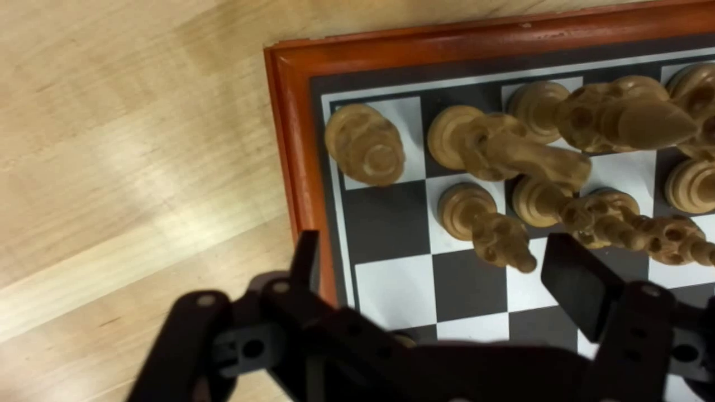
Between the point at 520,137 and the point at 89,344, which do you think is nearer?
the point at 520,137

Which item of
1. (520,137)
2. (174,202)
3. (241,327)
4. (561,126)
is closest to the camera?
(241,327)

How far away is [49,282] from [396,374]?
22.9cm

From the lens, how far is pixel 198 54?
202 millimetres

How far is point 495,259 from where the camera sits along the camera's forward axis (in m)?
0.160

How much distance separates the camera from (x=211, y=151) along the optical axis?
21.3 cm

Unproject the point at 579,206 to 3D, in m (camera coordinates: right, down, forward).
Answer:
(0.090, 0.002, 0.167)

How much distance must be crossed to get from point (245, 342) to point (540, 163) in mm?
95

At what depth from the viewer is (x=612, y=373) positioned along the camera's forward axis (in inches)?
3.00

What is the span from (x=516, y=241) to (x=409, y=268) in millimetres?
72

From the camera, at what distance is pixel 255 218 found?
22.4 cm

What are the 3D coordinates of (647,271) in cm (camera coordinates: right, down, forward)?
(16.0, 3.8, 22.7)

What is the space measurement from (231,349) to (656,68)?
0.226m

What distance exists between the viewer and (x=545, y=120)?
0.605 ft

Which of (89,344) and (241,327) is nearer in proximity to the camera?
(241,327)

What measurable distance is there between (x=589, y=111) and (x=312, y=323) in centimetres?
12.3

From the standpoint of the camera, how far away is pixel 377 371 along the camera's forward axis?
0.078 metres

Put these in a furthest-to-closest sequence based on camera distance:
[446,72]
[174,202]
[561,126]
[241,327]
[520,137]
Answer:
[174,202] → [446,72] → [561,126] → [520,137] → [241,327]

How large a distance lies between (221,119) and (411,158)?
0.099 meters

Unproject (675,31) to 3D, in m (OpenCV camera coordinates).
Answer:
(0.154, -0.083, 0.200)

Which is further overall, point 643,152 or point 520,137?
point 643,152

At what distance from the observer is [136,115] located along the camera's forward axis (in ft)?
0.676

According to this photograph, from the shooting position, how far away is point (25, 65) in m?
0.196
